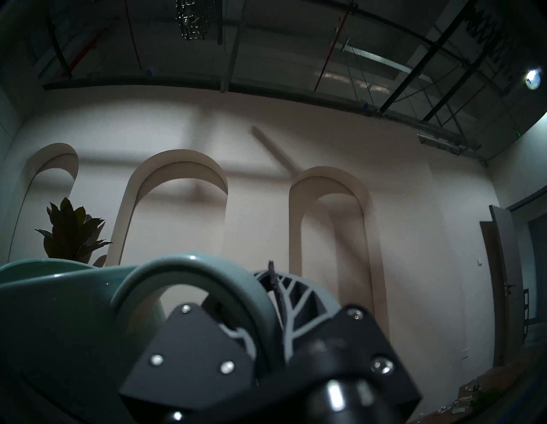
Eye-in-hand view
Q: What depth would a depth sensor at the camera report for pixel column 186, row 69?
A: 2.89 m
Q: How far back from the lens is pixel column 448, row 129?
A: 3.03 m
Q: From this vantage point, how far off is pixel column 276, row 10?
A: 2.48 m
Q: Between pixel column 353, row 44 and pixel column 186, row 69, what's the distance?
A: 2.67 m
